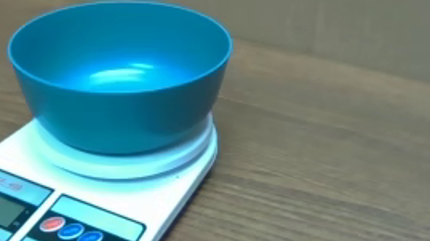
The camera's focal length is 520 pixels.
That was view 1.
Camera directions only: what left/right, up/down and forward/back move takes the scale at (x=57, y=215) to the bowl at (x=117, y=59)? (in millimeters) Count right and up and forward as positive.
[18, 100, 134]
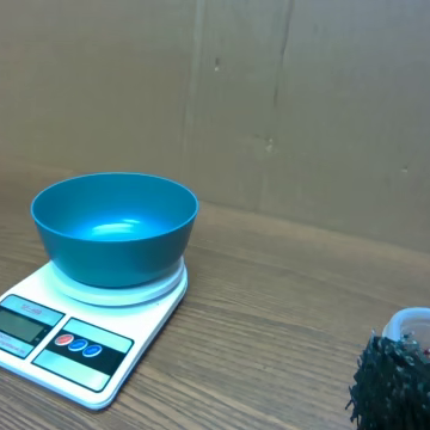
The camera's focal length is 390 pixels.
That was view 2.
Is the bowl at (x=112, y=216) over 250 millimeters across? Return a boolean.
false
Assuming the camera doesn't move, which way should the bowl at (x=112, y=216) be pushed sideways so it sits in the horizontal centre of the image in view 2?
right
